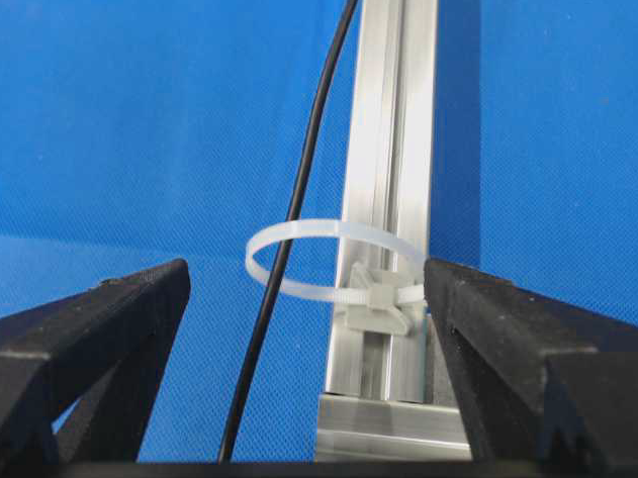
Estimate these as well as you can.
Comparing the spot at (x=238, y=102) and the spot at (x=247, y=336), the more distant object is the spot at (x=238, y=102).
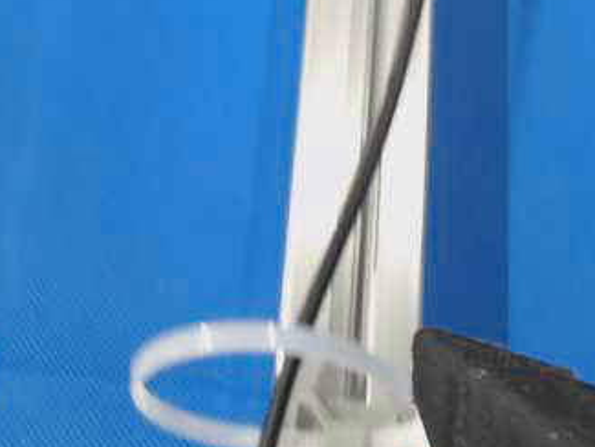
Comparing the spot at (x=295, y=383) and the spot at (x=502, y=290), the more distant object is the spot at (x=502, y=290).
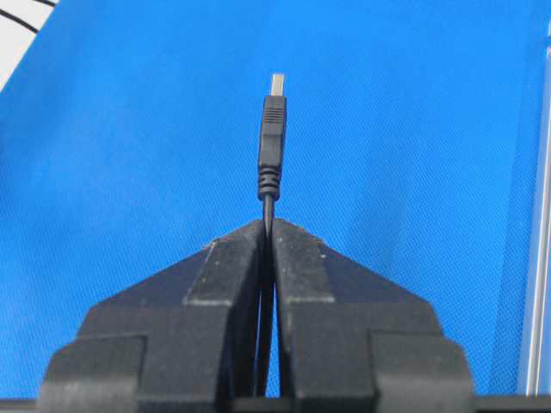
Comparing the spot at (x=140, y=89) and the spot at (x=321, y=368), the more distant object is the spot at (x=140, y=89).
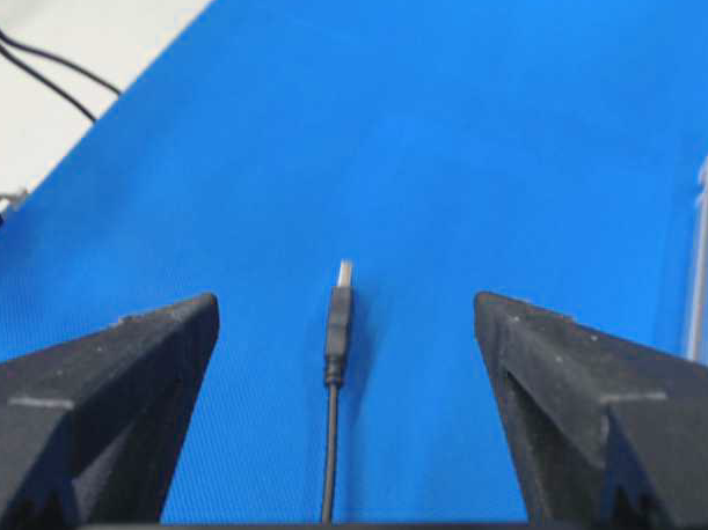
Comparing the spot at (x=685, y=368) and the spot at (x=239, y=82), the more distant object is the spot at (x=239, y=82).
